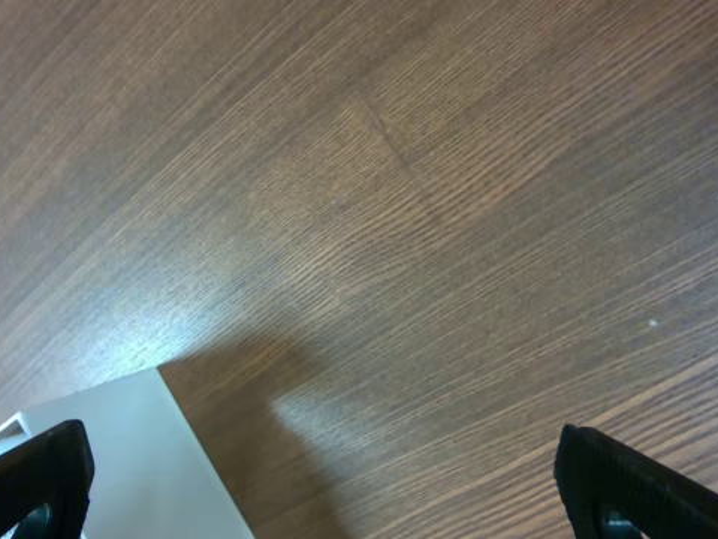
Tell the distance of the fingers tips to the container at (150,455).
0.239 m
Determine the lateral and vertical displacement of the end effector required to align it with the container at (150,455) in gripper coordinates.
0.113 m to the left, 0.153 m down
